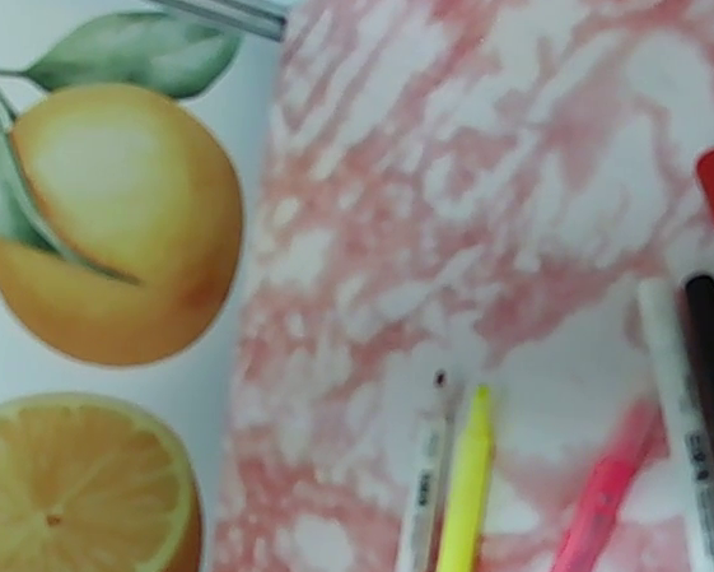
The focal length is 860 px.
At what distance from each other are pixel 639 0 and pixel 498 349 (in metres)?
0.181

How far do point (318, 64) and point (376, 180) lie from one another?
0.192 meters

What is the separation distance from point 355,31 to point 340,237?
7.03 inches

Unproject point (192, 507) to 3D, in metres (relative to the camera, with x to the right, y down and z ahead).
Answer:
(-0.159, 0.212, 0.790)

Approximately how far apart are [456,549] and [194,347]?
0.477 metres

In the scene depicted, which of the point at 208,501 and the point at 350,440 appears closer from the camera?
the point at 350,440

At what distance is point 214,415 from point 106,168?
261 millimetres

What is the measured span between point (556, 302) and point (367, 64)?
1.025 ft

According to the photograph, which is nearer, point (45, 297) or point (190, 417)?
point (45, 297)

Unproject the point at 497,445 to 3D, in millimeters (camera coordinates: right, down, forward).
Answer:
(66, 75, 395)

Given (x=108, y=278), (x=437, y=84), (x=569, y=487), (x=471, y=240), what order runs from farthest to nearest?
(x=108, y=278)
(x=437, y=84)
(x=471, y=240)
(x=569, y=487)

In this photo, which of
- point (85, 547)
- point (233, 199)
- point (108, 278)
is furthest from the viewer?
point (233, 199)

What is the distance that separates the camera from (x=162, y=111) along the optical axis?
0.829 m

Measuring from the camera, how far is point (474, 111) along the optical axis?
477 millimetres

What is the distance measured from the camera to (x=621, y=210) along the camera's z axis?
352 mm

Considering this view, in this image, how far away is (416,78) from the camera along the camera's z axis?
54.8cm

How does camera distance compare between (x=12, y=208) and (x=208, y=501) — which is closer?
(x=12, y=208)

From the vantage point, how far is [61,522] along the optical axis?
28.75 inches

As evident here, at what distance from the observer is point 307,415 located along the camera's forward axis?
586 millimetres

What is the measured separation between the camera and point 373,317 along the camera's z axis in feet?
1.747

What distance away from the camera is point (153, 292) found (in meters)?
0.804

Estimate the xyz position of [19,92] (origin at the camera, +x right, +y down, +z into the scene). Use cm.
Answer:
(-32.9, -18.5, 76.2)

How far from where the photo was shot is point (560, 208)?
39.1cm
